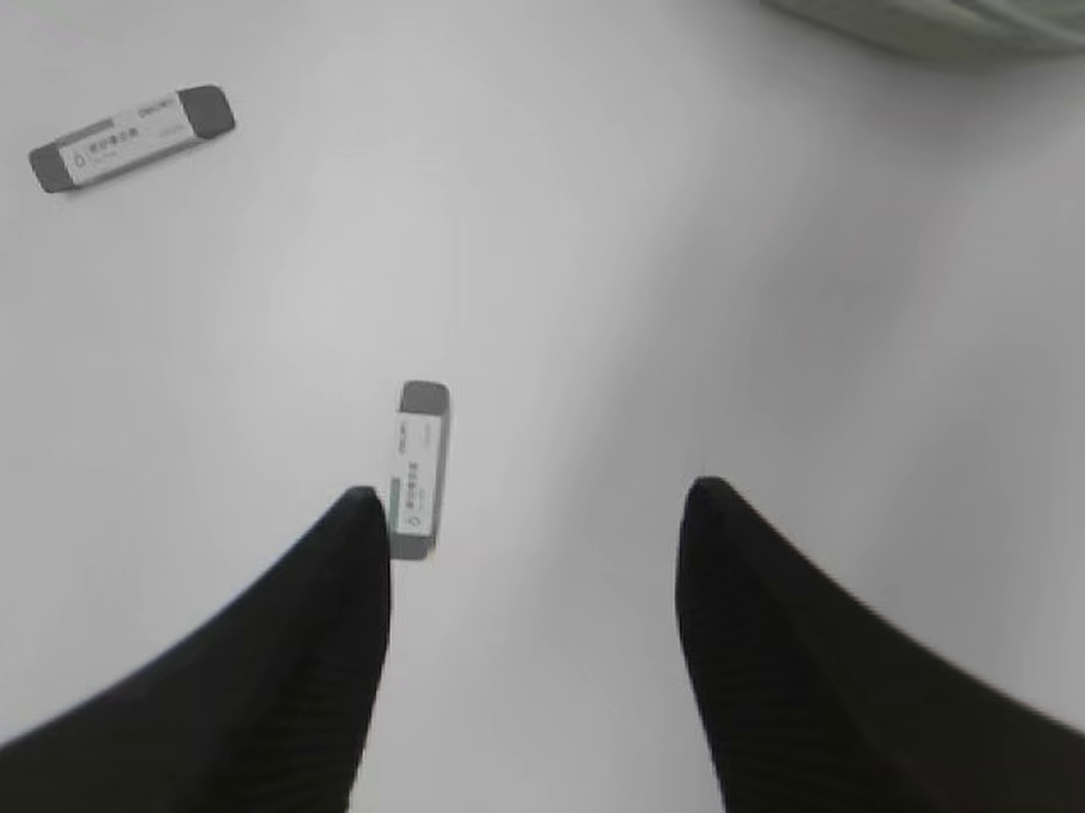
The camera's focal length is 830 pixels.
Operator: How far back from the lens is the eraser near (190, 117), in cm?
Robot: 26.5 cm
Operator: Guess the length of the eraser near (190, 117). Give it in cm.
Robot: 6.5 cm
